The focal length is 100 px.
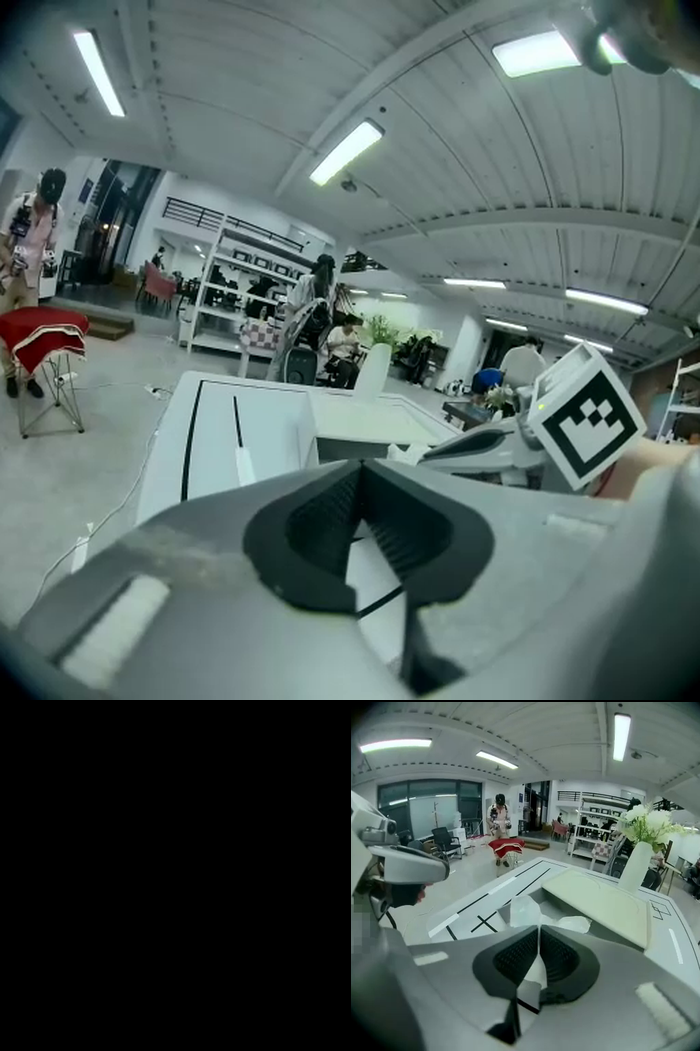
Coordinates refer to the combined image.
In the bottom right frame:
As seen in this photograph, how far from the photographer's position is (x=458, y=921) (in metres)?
0.224

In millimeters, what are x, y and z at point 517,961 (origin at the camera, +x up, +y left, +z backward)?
(-66, 9, -67)

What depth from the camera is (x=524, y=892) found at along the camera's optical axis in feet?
1.056

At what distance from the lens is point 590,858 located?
286.4cm

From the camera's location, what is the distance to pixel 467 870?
2272 millimetres

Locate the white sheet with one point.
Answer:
(537, 920)

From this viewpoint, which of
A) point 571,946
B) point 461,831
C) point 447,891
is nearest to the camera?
point 571,946

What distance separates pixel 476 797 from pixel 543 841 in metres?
3.235

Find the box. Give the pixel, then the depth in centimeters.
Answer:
(556,901), 22.8 centimeters

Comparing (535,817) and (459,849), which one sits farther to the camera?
(535,817)

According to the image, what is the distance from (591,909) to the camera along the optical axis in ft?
0.517

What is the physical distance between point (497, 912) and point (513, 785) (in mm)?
5345

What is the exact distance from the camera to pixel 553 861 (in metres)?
0.545

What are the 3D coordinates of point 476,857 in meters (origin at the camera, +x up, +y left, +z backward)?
(0.535, 1.426, -2.873)

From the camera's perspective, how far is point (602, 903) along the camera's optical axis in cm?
16.7

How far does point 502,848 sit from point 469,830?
327.4 centimetres

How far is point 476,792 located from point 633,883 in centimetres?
502.0

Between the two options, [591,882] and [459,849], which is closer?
[591,882]

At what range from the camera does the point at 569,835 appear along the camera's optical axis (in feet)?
14.382
